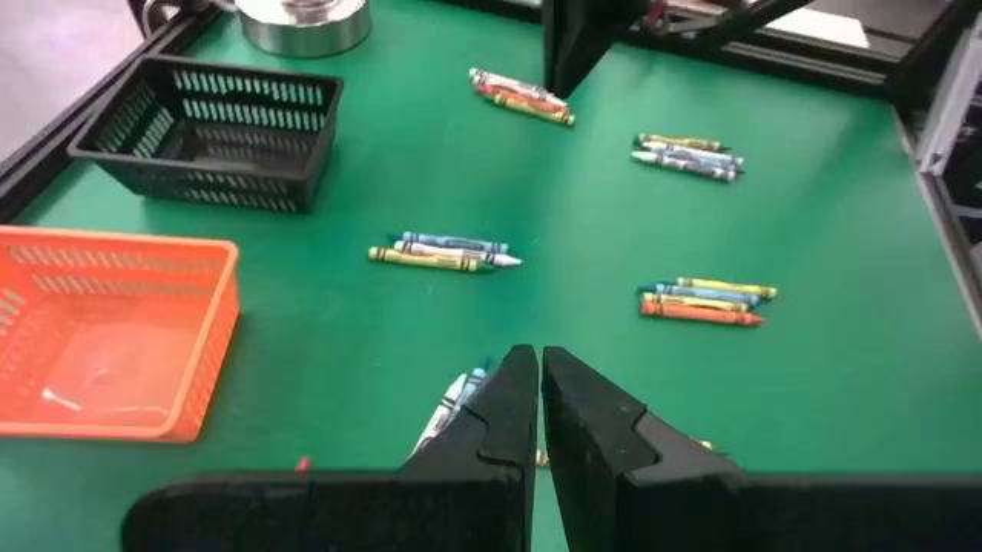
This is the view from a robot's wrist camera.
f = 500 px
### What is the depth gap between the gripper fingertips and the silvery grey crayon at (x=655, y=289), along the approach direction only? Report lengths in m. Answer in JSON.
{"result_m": 0.248}

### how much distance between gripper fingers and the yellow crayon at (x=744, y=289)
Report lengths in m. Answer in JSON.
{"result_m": 0.321}

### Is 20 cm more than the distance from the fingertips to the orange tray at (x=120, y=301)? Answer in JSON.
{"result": false}

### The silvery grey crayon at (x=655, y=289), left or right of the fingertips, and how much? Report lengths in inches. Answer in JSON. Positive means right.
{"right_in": 4.2}

